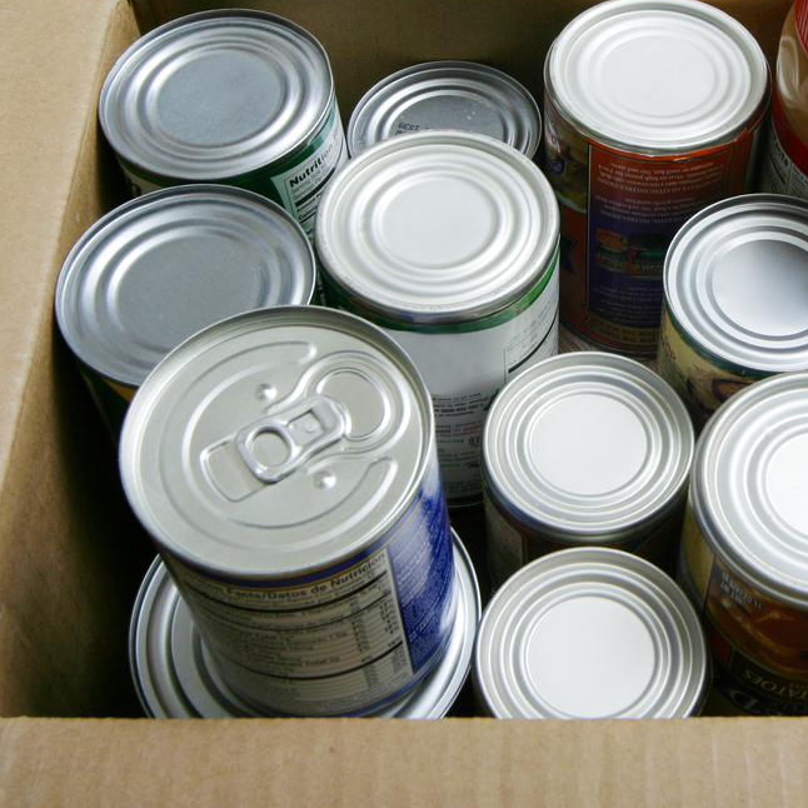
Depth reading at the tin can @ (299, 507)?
36.1 cm

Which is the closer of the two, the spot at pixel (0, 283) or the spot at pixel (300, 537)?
The spot at pixel (300, 537)

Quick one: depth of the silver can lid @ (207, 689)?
42.9 cm

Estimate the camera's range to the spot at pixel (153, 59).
49.2 cm

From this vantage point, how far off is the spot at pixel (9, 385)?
40.7 cm

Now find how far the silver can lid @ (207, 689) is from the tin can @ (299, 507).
10.0 cm

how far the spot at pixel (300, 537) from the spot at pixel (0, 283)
13.3 cm

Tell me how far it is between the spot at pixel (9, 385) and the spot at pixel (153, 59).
13.1 cm

